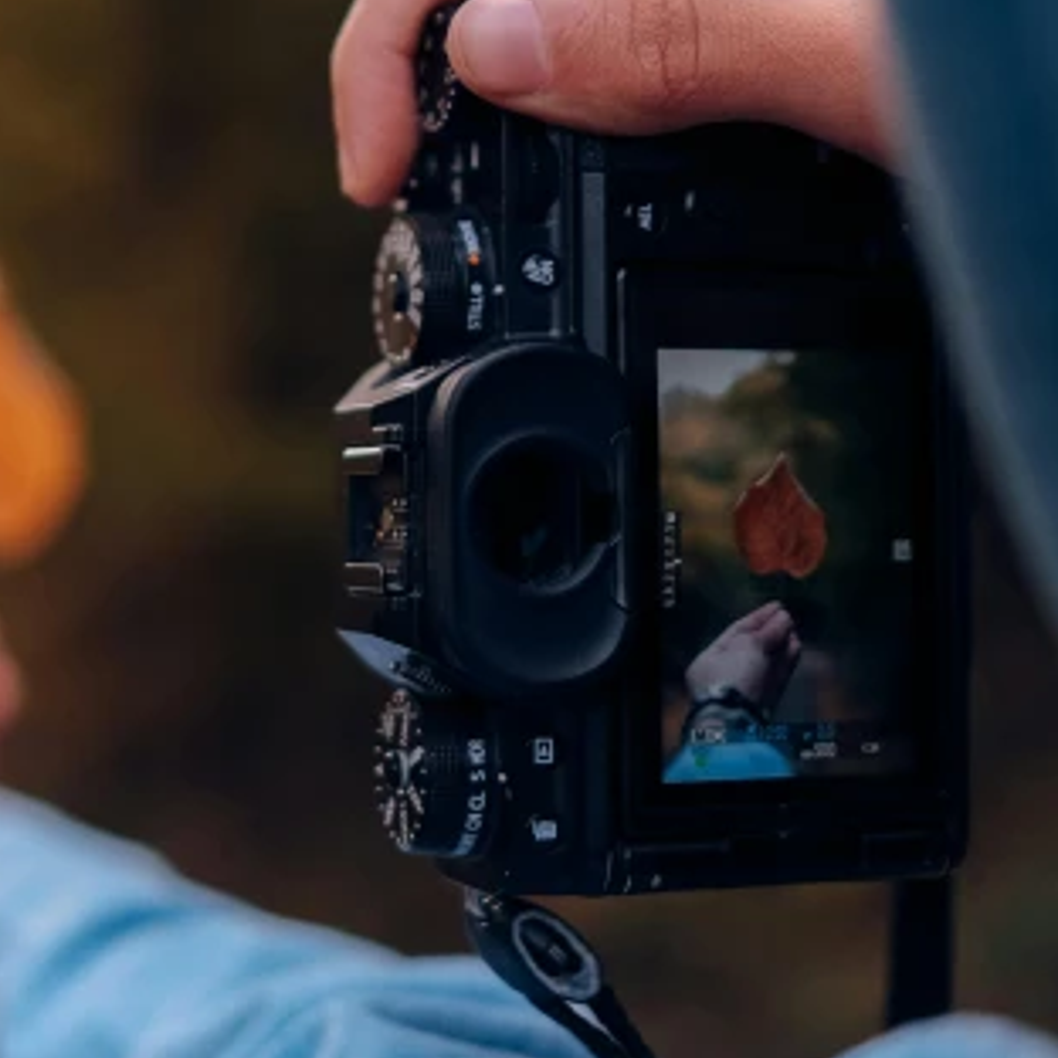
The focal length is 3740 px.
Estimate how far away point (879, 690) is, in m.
0.51
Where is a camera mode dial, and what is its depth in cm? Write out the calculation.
Location: (435, 778)
Opposite edges: (405, 690), (452, 852)
Span in the image = sqrt((452 - 405)**2 + (852 - 690)**2) = 169 px
Real span ~ 2.3 cm
Depth = focal length * real span / span in the image = 3740 * 2.3 / 169 = 50.9 cm
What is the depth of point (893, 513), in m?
0.51
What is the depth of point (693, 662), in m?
0.51
